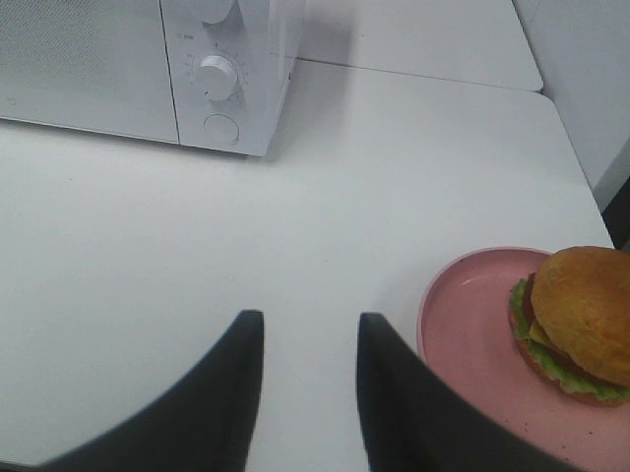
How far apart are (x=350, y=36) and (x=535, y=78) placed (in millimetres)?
267

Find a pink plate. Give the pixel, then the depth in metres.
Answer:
(468,339), 0.390 metres

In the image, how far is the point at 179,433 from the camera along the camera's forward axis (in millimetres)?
71

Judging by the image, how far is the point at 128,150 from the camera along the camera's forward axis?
527 mm

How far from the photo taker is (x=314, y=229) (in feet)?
1.531

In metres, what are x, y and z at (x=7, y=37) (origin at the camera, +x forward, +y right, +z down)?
(0.434, -0.269, -0.158)

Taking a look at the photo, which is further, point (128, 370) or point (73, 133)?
point (73, 133)

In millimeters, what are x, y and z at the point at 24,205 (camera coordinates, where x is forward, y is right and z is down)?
(464, -272, -12)

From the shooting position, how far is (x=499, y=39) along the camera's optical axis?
29.69 inches

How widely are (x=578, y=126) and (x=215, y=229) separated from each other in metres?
0.444

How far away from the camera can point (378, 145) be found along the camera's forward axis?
56.4cm

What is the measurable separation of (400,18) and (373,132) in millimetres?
307

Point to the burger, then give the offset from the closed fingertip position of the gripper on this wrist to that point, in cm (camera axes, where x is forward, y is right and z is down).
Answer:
(581,319), offset (20.2, 17.2, 3.4)

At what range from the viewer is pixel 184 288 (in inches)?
16.12

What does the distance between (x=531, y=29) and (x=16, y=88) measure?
27.57 inches

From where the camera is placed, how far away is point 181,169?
513 millimetres

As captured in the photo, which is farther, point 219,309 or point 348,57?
point 348,57

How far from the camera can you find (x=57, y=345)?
0.367 metres

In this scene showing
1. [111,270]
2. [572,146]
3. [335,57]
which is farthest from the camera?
[335,57]
